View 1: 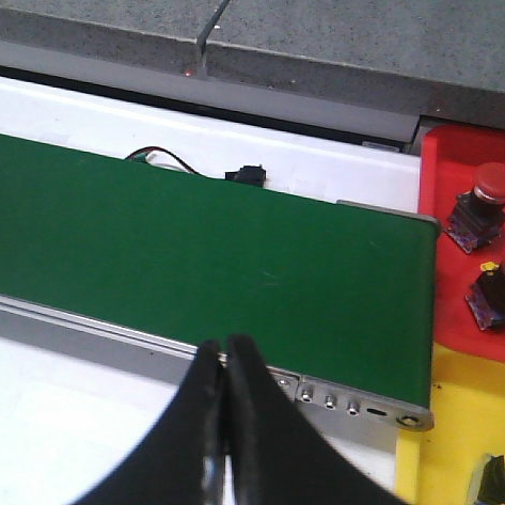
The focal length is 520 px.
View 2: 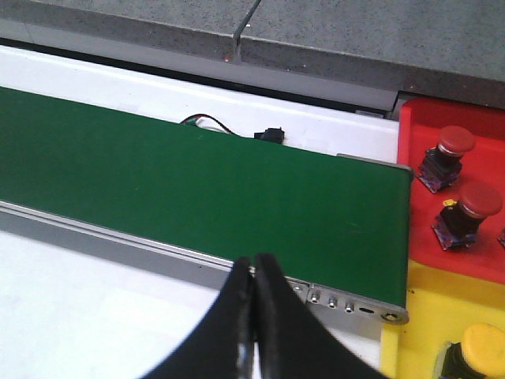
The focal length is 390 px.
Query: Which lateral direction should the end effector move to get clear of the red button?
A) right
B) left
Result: B) left
